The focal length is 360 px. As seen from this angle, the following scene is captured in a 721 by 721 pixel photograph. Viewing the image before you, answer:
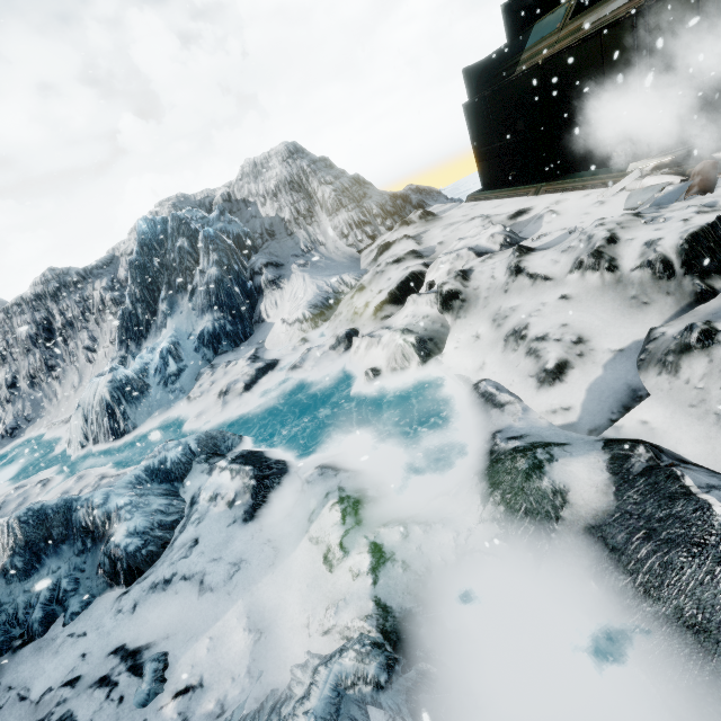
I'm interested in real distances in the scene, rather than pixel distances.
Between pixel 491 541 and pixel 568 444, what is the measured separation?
133cm

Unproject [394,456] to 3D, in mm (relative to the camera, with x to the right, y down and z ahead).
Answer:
(493, 1382, 5172)

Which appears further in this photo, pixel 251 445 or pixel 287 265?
pixel 287 265

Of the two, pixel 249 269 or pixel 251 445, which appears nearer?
pixel 251 445

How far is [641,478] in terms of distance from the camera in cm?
307

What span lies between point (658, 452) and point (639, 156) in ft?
25.1

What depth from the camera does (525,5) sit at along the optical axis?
11.4 metres

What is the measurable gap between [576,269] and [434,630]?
5.02m

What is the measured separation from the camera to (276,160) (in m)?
15.7

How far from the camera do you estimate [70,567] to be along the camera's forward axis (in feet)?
16.9

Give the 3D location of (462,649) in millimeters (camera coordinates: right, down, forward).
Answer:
(845, 2395, 2988)

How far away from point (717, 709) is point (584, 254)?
4.95m

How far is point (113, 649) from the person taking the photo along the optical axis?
404 centimetres

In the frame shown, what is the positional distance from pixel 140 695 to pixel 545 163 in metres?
13.1

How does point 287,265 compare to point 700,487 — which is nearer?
point 700,487

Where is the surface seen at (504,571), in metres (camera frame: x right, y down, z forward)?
(1.34, 1.97, 3.36)

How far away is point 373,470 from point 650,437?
125 inches

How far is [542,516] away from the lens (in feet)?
11.1

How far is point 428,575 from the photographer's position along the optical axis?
3473mm

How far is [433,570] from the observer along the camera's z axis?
3.50 metres

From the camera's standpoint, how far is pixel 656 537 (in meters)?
2.68

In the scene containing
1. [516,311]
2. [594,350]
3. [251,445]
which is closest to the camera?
[594,350]

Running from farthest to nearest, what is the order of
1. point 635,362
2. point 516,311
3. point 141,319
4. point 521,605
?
point 141,319, point 516,311, point 635,362, point 521,605
